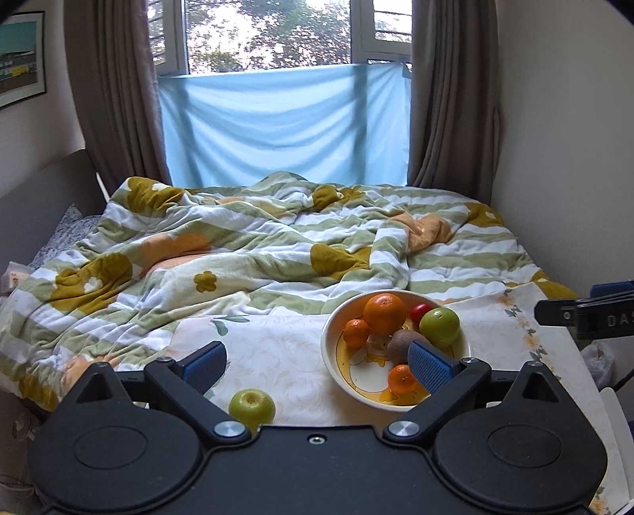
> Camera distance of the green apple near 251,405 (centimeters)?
28.3cm.
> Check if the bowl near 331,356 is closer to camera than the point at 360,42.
Yes.
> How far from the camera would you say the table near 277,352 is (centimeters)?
39.4cm.
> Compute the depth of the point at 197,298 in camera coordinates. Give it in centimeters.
74.1cm.
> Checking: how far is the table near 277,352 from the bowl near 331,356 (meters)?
0.079m.
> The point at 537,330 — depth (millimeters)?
385mm.
